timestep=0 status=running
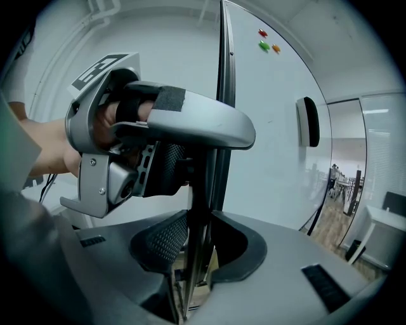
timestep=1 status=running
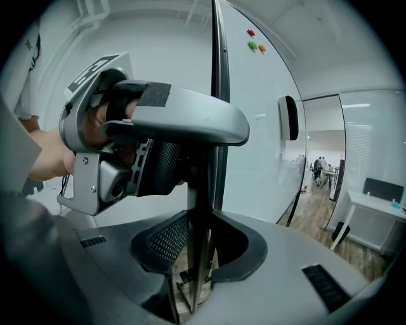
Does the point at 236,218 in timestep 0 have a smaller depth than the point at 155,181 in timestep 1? yes
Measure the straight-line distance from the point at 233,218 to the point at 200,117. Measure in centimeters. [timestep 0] 9.3
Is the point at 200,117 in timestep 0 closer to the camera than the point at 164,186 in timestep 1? yes
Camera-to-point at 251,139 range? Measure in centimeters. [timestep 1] 34.5
